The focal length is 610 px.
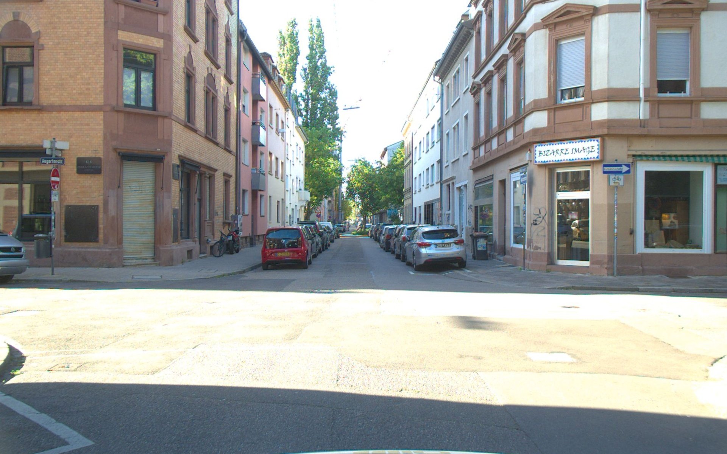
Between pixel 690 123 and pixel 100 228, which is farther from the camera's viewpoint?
pixel 100 228

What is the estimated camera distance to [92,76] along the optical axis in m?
19.0

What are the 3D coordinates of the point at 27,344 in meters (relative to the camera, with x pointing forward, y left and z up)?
(8.26, 4.63, -1.57)

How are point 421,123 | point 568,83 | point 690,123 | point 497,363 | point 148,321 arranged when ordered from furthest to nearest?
point 421,123
point 568,83
point 690,123
point 148,321
point 497,363

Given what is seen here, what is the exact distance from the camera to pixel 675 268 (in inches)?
696

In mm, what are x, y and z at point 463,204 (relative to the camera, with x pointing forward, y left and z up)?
(32333, -4976, 973)

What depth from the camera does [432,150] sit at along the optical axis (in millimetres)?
45603

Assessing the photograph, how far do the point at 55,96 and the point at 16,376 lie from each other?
14910 millimetres

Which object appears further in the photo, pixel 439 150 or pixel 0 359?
pixel 439 150

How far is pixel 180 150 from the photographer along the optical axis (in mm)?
21467

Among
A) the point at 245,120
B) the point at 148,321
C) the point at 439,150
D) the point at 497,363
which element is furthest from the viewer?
the point at 439,150

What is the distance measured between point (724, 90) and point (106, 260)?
19015 mm

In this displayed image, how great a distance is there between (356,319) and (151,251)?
12550 mm

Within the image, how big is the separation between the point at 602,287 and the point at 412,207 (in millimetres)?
45158

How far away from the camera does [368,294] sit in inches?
514

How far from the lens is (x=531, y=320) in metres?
9.73

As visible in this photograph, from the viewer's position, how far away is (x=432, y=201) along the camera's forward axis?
45.8m

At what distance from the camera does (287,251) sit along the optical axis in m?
21.3

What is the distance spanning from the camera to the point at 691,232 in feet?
62.1

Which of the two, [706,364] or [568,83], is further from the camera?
[568,83]

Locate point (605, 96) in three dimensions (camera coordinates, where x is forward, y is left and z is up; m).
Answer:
(17.88, -6.91, 3.54)

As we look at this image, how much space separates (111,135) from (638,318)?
52.1 feet

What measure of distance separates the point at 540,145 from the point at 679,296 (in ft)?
23.7
